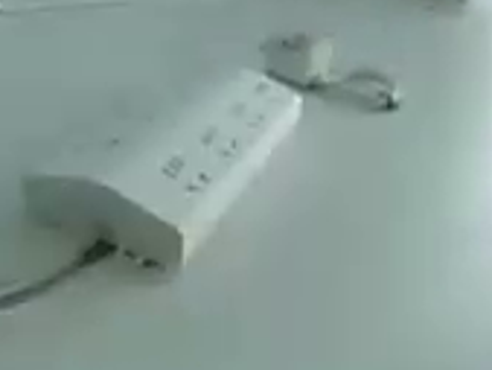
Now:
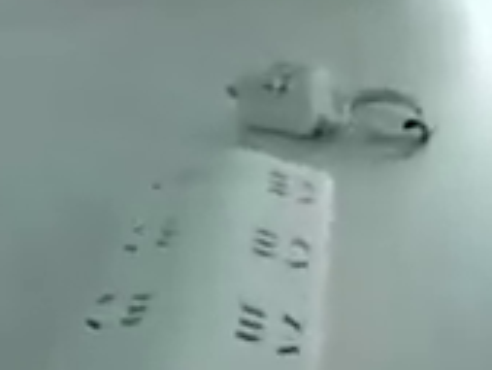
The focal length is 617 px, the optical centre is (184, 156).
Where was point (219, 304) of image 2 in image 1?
[197, 123]
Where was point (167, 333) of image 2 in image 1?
[161, 126]
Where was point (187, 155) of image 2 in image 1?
[217, 76]
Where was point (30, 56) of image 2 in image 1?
[128, 0]
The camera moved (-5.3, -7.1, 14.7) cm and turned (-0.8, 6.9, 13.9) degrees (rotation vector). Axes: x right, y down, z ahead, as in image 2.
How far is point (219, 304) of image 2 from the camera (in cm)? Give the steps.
Match in image 1: (197, 123)
Lens distortion: small
Without the rotation = (197, 123) rotated by (0.8, -6.9, -13.9) degrees = (114, 121)
Shift in y = 121 - 304 = -183 px
Pixels from centre = 121 - 156 = -35 px
Depth = (focal length · move down - pixels from centre · move ahead) / shift = (617 · (-7.1) - (-35) · 14.7) / (-183) = (-4380.7 - (-514.5)) / (-183) = -3866.2 / (-183) = 21.1 cm
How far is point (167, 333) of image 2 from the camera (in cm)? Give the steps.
Match in image 1: (161, 126)
Lens distortion: too large to triangulate
Depth by eye ≈ 19.8 cm
